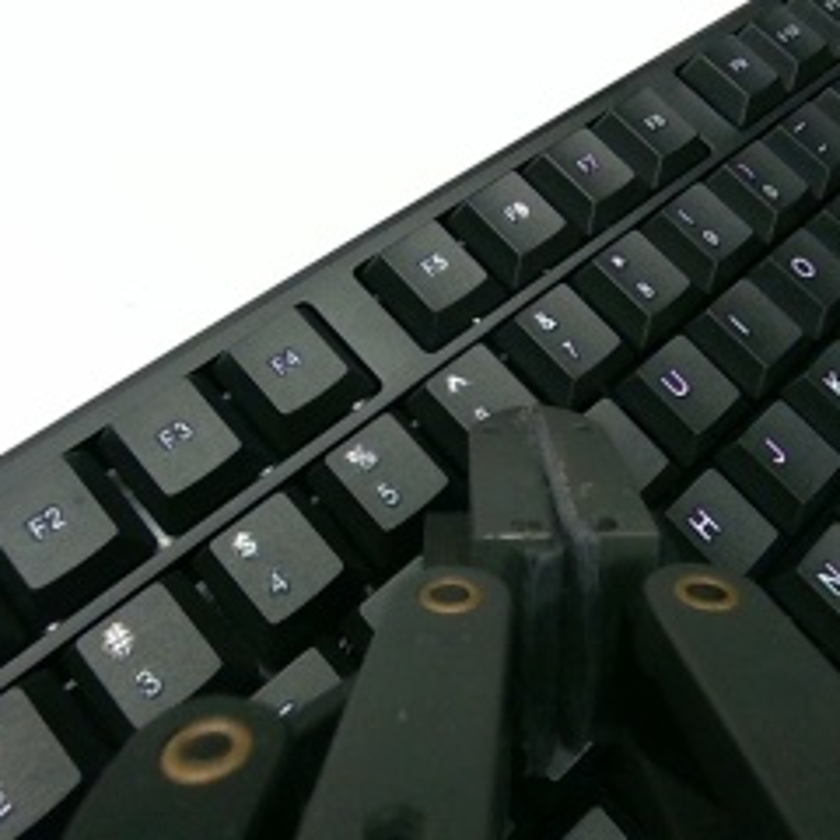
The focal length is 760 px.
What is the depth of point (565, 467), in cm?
8.4
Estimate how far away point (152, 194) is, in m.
0.148
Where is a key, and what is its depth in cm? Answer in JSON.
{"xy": [295, 383], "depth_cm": 11.0}
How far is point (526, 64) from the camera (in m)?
0.181
